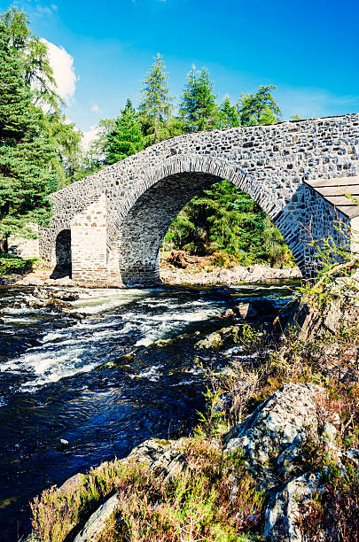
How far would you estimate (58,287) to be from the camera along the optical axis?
14.5 meters

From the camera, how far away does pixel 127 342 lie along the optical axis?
7.39 metres

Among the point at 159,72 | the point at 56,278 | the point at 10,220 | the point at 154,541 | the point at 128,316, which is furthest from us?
the point at 159,72

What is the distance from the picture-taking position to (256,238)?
2166 cm

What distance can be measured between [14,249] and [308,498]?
18.9 metres

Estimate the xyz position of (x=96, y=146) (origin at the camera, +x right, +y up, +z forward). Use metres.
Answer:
(-8.34, 12.46, 35.47)

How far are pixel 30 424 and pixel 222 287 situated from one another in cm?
1162

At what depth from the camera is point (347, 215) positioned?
5.87 m

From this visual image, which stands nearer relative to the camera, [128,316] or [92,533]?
[92,533]

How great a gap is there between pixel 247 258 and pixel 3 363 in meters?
16.7

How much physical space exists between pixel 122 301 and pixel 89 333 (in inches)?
169

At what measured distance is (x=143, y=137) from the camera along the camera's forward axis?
25516mm

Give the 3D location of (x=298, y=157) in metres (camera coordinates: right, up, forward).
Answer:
(3.06, 2.93, 9.12)

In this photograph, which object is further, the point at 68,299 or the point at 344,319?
the point at 68,299

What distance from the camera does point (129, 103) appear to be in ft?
86.5

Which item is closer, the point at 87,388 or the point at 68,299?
the point at 87,388

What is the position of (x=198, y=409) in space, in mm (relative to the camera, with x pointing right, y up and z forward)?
(224, -1667, 4258)

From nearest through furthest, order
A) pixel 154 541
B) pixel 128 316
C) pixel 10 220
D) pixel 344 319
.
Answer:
1. pixel 154 541
2. pixel 344 319
3. pixel 128 316
4. pixel 10 220

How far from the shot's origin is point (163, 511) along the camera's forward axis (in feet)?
6.11

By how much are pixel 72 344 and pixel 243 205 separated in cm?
1631

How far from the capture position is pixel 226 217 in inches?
835

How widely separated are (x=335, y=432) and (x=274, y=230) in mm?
19130

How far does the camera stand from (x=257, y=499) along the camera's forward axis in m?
2.03
